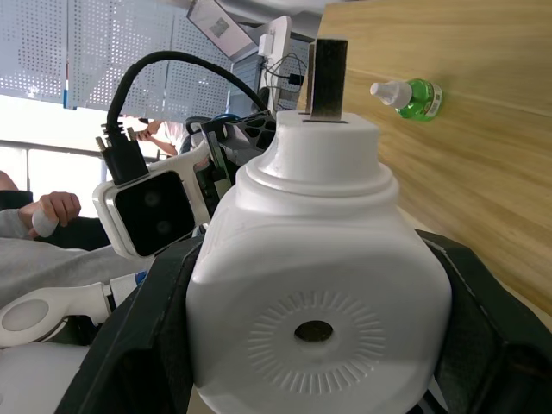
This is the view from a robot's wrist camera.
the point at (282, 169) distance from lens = 2.8 inches
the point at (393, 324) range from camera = 2.8 inches
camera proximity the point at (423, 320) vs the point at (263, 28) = the point at (423, 320)
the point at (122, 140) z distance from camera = 7.0 inches
